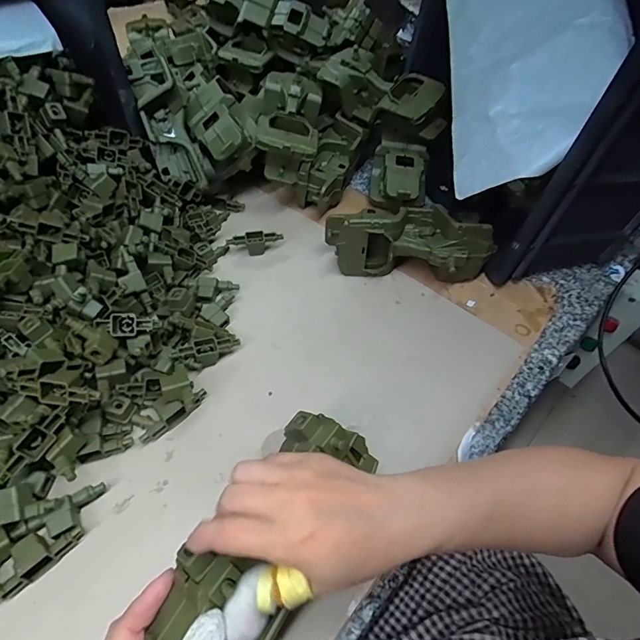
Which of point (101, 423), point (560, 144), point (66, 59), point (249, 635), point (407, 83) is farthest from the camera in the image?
point (407, 83)

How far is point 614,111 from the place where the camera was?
39.6 cm

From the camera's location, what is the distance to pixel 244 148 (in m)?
0.53

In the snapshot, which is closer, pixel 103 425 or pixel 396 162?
pixel 103 425

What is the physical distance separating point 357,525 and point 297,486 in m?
0.04

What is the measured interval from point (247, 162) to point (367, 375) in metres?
0.30

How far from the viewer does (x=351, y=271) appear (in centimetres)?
51.2

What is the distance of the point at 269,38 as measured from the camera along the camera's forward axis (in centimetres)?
64.6

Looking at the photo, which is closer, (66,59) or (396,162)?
(66,59)

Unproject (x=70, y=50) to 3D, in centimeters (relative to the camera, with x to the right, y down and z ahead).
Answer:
(-27.7, -29.8, 48.1)

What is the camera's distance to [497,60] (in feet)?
1.47

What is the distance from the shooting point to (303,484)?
260 mm

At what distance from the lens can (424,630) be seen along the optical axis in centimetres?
45.9

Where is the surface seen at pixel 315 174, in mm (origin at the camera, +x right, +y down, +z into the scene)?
(-6, -184, 547)

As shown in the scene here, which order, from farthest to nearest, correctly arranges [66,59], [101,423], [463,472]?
1. [66,59]
2. [101,423]
3. [463,472]

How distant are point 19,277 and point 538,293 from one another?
21.57 inches

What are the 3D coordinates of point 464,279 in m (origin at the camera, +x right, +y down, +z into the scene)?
(0.173, -0.048, 0.519)

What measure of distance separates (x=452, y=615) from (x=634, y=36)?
0.60 meters

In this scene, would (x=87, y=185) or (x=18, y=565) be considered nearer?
(x=18, y=565)

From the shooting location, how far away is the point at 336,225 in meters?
0.51

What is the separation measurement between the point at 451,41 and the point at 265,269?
1.081 ft

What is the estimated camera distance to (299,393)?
1.385 ft

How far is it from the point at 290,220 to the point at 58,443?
15.18 inches
